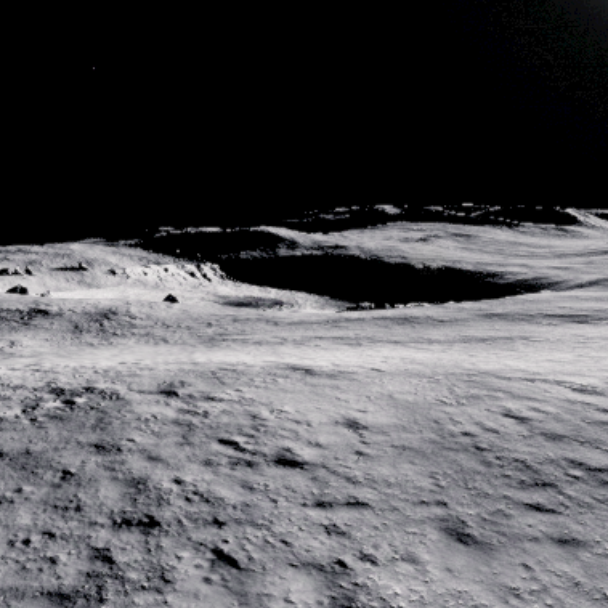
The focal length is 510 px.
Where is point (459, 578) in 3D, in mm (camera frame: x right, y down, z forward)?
(2473, 4370, 7472)

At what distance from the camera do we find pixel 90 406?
709 inches

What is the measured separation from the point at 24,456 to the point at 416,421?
10619mm

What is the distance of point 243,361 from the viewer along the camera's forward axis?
94.1 feet

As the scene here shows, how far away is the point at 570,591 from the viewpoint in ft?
22.7

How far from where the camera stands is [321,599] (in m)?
7.30

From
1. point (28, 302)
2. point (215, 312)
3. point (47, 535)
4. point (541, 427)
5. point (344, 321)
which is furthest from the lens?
point (28, 302)

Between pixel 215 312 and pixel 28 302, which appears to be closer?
pixel 215 312

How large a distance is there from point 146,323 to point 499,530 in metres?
58.9

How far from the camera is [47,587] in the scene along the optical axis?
8187 millimetres

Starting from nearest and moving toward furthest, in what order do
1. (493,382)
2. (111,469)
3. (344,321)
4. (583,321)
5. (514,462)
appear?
(514,462) < (111,469) < (493,382) < (583,321) < (344,321)

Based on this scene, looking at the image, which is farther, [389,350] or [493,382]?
[389,350]

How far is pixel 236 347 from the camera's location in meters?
40.5

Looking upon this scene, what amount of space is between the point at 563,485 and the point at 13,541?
10988mm

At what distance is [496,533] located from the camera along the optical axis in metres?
8.59

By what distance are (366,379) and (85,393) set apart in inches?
424

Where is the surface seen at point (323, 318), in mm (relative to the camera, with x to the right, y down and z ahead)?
(2523, 2102, 60915)

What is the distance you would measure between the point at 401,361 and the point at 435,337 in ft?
55.5

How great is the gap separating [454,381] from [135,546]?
1415 cm

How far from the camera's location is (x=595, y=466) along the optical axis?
10880 millimetres

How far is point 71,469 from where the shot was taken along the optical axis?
41.7 feet

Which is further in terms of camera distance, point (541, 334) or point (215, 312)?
point (215, 312)

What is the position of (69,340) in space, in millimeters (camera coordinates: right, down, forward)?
(-23254, 4187, 54028)
